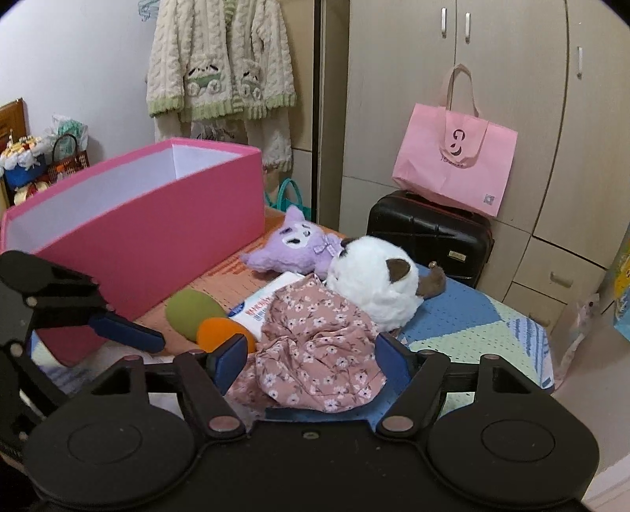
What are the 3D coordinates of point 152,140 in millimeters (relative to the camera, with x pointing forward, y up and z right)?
(1264, 705, -820)

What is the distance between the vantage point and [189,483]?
0.038m

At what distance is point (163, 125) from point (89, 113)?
24.36 inches

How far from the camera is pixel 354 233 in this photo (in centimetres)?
110.8

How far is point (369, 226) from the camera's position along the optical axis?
0.816 metres

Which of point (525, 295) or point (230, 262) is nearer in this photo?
point (230, 262)

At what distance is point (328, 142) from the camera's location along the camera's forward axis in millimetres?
1128

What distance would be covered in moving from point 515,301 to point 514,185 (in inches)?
16.49

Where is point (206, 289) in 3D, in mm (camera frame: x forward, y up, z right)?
(277, -14, -102)

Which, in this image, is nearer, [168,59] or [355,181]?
[168,59]

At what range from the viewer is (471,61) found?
56.4 centimetres

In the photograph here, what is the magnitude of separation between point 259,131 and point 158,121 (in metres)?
0.437

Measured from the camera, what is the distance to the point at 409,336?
0.234m

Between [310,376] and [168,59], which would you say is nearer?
[310,376]

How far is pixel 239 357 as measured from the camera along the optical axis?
4.71 inches

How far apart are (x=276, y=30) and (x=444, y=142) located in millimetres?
722

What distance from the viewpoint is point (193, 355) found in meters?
0.095

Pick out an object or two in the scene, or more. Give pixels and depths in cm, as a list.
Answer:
- open pink box (129, 221): 20.0 cm
- cardigan (221, 71): 76.0 cm
- floral cloth (315, 354): 14.7 cm
- black suitcase (432, 236): 70.2 cm
- pink bag (456, 153): 65.5 cm
